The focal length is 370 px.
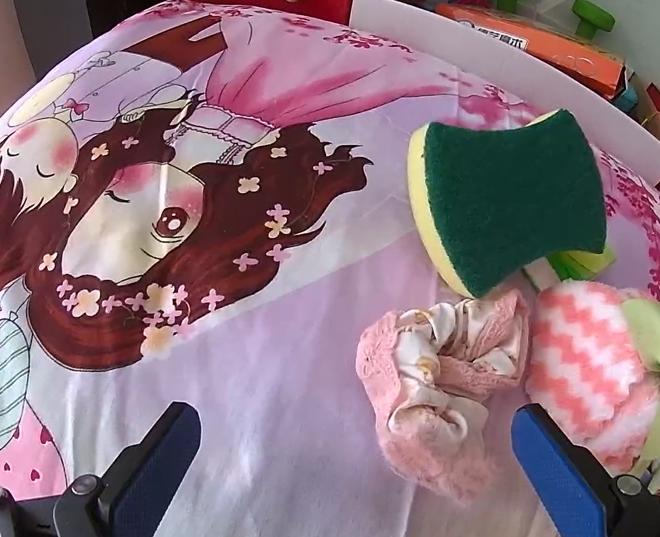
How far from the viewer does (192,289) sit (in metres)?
0.166

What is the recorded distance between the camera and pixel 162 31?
285 mm

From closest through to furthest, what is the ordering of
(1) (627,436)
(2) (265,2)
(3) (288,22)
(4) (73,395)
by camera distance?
(1) (627,436) < (4) (73,395) < (3) (288,22) < (2) (265,2)

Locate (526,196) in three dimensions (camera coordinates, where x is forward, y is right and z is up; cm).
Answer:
(14.4, 8.4, 3.3)

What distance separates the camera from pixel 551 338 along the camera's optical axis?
15.6 cm

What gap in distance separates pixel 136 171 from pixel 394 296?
0.546ft

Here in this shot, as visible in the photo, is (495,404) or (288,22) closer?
(495,404)

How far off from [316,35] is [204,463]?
0.361m

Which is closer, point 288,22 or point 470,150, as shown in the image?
point 470,150

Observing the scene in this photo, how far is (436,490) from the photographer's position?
0.104 metres

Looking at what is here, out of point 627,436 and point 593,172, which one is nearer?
point 627,436

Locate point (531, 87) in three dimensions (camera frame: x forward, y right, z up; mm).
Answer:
(317, 207, 196)

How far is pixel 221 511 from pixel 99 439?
2.42 inches

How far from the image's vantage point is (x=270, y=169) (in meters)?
0.209

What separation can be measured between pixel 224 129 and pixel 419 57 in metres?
0.213

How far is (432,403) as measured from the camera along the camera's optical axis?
0.116 metres

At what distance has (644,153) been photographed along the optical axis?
288 millimetres

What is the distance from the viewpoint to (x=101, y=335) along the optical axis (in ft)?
0.488

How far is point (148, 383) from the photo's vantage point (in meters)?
0.141

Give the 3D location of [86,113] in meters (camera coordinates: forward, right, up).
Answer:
(0.212, -0.178, 0.116)

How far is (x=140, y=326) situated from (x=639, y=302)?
0.219 meters

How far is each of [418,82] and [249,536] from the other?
1.087 feet

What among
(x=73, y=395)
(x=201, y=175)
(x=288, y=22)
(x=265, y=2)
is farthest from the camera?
(x=265, y=2)
